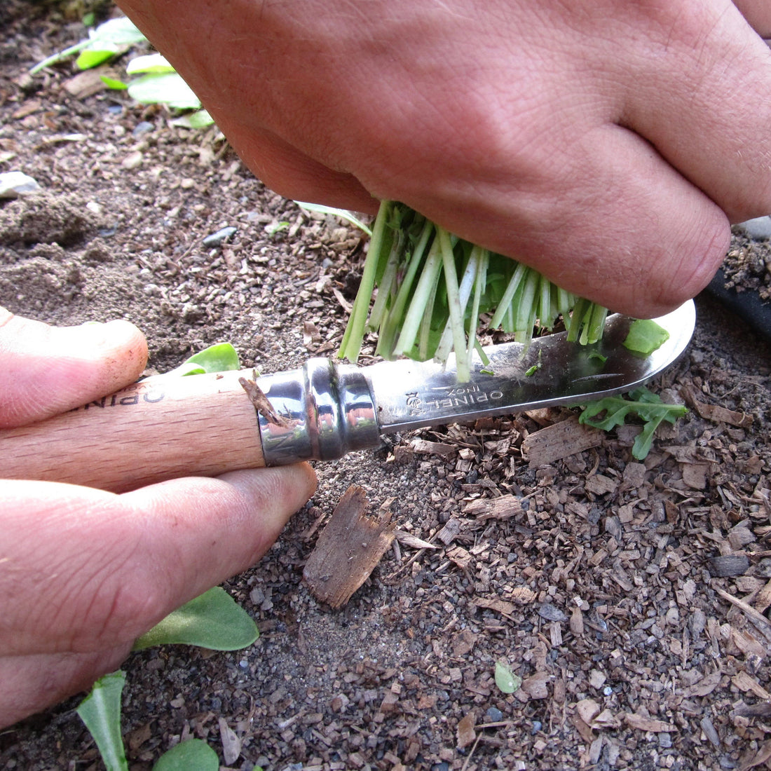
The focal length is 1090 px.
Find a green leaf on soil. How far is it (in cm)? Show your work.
Pixel: (205, 625)
Endpoints: (134, 644), (251, 619)
Size in the image = sqrt((251 - 134)**2 + (644 - 619)**2) = 120 px
True size ~ 2.6 cm
Distance = focal length * true size / size in the image = 1090 * 2.6 / 120 = 23.6 cm
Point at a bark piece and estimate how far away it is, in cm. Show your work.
Pixel: (347, 549)
Endpoints: (322, 601), (365, 493)
Size in the image = sqrt((365 - 322)**2 + (601 - 493)**2) = 116 px
True size ~ 2.7 cm
Distance = focal length * true size / size in the image = 1090 * 2.7 / 116 = 25.4 cm
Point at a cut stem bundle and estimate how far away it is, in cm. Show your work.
Pixel: (452, 296)
Endpoints: (362, 282), (604, 319)
Size in the image = sqrt((604 - 362)**2 + (319 - 282)**2) = 245 px
True size ~ 5.6 cm
Distance = focal length * true size / size in the image = 1090 * 5.6 / 245 = 24.9 cm
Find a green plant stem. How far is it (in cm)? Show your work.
Pixel: (364, 287)
Endpoints: (348, 359), (386, 201)
Size in the image = sqrt((386 - 348)**2 + (359 - 201)**2) = 163 px
True size ~ 3.6 cm
Distance = focal length * true size / size in the image = 1090 * 3.6 / 163 = 24.1 cm
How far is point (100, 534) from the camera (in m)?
0.214
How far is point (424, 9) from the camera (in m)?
0.197
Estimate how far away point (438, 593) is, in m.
0.251
